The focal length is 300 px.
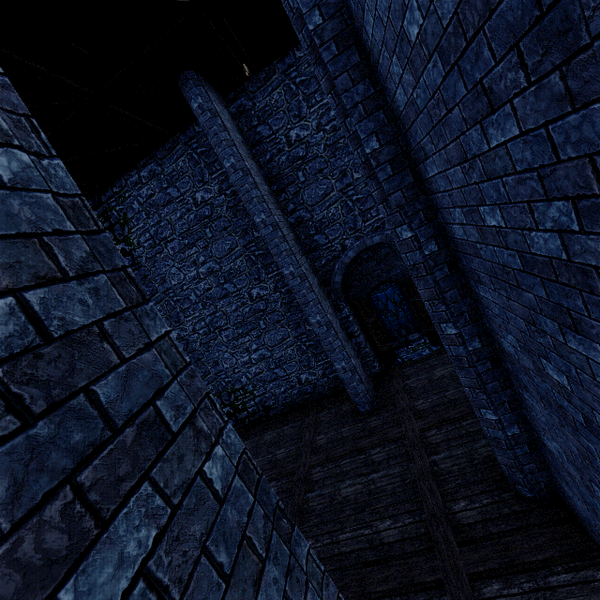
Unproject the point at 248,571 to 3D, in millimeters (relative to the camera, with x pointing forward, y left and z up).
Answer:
(1288, 219, -1165)

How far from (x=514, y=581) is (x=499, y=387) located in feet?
8.17

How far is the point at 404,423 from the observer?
7.54 m

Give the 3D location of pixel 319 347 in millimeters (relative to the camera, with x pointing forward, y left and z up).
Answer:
(10273, -658, -1621)

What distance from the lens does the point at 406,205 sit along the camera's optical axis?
3.81 m

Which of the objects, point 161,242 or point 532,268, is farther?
point 161,242

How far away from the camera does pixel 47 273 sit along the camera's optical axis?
42.3 inches

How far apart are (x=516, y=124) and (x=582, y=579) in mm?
5358

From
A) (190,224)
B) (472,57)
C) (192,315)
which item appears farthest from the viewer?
(192,315)

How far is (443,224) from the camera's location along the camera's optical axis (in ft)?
12.0

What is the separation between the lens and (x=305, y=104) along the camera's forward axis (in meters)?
8.39

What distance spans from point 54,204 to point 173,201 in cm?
947

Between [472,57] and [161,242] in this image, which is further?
[161,242]

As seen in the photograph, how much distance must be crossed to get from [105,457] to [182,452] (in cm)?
33

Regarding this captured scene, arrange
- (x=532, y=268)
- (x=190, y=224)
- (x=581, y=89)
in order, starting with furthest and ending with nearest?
1. (x=190, y=224)
2. (x=532, y=268)
3. (x=581, y=89)

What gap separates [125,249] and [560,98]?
11.7m

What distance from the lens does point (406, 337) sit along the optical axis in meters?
11.6

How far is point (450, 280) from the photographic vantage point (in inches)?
156

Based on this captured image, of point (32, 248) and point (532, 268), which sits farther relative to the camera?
point (532, 268)

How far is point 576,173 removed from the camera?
1363mm

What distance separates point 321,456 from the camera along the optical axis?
26.2 feet

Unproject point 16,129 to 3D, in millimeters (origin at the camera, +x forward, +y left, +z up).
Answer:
(1238, 1171, 702)

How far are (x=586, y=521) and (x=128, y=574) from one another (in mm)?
5505
